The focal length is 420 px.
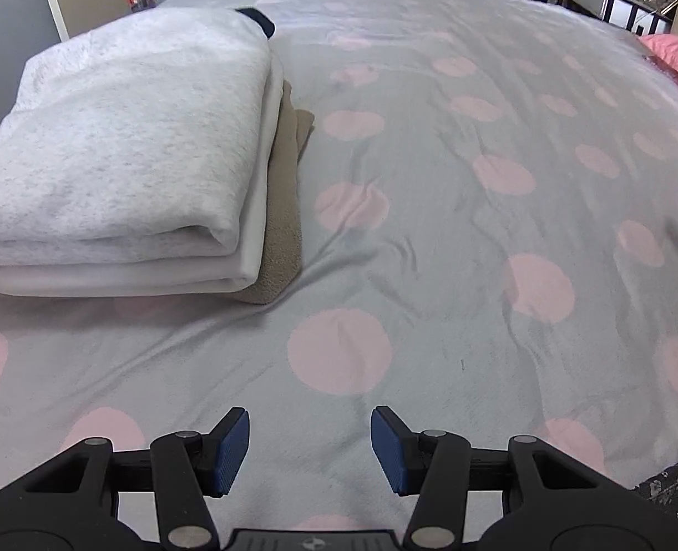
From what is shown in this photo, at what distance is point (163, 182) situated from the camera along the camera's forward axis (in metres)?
0.212

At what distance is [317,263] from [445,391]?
0.137m

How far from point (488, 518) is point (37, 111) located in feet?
1.396

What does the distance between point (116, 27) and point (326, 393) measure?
390 mm

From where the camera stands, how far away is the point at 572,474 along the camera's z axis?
0.242 ft

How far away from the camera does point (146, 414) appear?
243mm

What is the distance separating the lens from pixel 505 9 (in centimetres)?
89.1

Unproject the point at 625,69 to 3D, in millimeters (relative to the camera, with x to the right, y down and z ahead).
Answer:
(704, -521, 731)

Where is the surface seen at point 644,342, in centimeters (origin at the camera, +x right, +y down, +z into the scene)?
(27.3, 5.1, 28.7)

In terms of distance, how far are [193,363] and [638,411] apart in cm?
34.3

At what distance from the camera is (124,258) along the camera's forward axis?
236 millimetres

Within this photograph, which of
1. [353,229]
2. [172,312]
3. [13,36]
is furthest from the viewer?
[13,36]

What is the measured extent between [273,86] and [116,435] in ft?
1.076

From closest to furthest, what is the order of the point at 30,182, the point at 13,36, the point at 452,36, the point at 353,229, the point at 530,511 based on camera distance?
the point at 530,511
the point at 30,182
the point at 353,229
the point at 452,36
the point at 13,36

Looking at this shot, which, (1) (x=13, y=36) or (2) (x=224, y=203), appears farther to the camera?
(1) (x=13, y=36)

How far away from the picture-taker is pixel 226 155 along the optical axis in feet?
0.759

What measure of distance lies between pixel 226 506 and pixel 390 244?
23.2 cm

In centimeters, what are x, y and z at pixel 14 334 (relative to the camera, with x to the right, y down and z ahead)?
(-28.5, 4.5, 27.7)

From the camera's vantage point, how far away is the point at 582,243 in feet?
1.154

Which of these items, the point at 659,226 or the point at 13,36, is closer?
the point at 659,226

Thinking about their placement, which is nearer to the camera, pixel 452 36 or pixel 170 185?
pixel 170 185

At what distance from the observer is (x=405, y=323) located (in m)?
0.291

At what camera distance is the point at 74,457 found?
0.241ft
